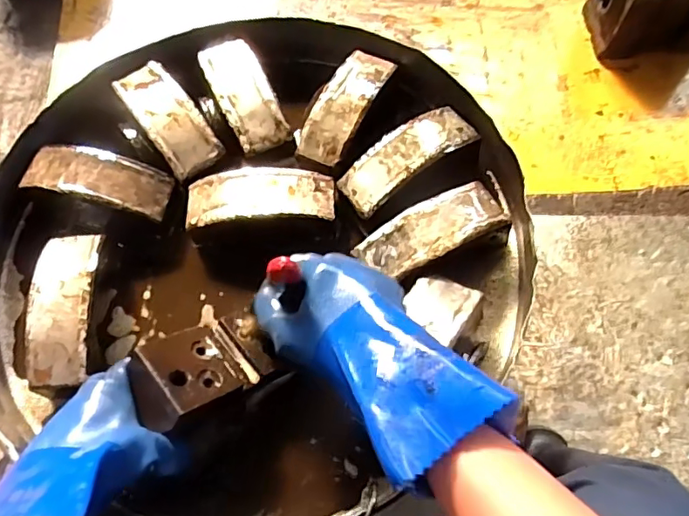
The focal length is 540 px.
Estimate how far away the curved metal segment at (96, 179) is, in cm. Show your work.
Edge pixels: (31, 160), (170, 196)
True size ≈ 16.0 cm
Apparent size = √((170 - 31)² + (196 - 160)²) = 144 px
Depth = focal length × true size / apparent size = 540 × 16.0 / 144 = 60.0 cm
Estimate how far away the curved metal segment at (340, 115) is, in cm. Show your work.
Edge pixels: (372, 55), (308, 159)
True size ≈ 14.2 cm
Apparent size = √((372 - 308)² + (159 - 55)²) = 122 px
Depth = focal length × true size / apparent size = 540 × 14.2 / 122 = 62.9 cm
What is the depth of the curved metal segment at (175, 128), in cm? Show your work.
Edge pixels: (136, 70), (205, 168)
True size ≈ 14.0 cm
Apparent size = √((205 - 136)² + (168 - 70)²) = 120 px
Depth = focal length × true size / apparent size = 540 × 14.0 / 120 = 63.0 cm
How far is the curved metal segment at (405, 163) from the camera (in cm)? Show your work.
Edge pixels: (348, 199), (461, 117)
True size ≈ 15.2 cm
Apparent size = √((461 - 348)² + (199 - 117)²) = 140 px
Depth = focal length × true size / apparent size = 540 × 15.2 / 140 = 58.6 cm
